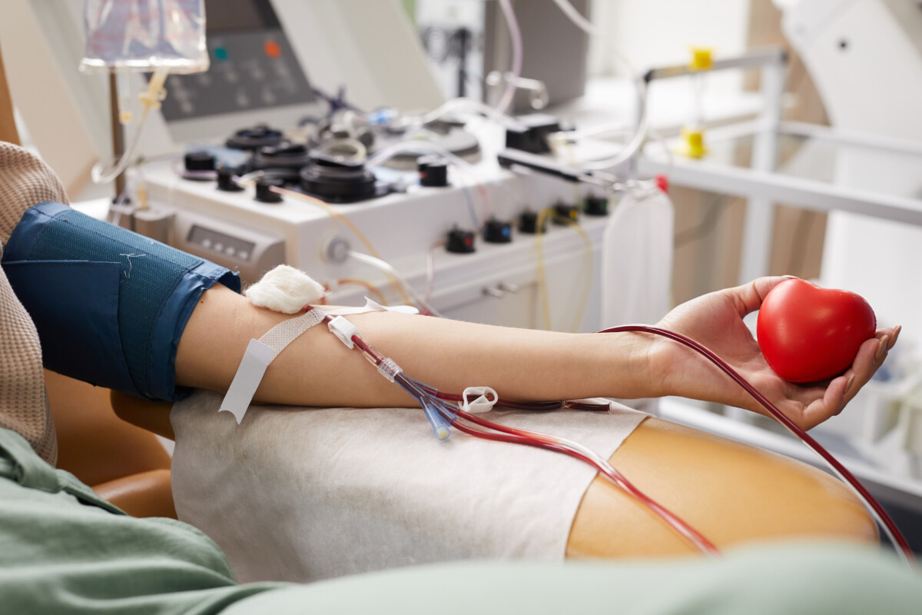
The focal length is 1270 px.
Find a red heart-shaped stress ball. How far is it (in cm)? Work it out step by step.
Pixel: (812, 330)
Edge pixels: (757, 334), (876, 324)
Size in the image = sqrt((876 - 757)^2 + (334 - 324)^2) = 119 px
Real size ≈ 6.9 cm
Depth = focal length * real size / size in the image = 1270 * 6.9 / 119 = 73.6 cm
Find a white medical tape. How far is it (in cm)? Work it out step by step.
Pixel: (263, 360)
Edge pixels: (220, 411), (312, 308)
Size in the image = sqrt((312 - 220)^2 + (411 - 308)^2) = 138 px
Real size ≈ 8.5 cm
Depth = focal length * real size / size in the image = 1270 * 8.5 / 138 = 78.2 cm
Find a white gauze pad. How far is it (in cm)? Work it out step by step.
Pixel: (285, 290)
Edge pixels: (243, 292), (323, 287)
Size in the image = sqrt((323 - 243)^2 + (292 - 287)^2) = 80 px
Real size ≈ 5.0 cm
Depth = focal length * real size / size in the image = 1270 * 5.0 / 80 = 79.4 cm
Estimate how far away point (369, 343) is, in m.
0.80
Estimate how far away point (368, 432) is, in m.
0.75
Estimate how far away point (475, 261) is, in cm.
109.9
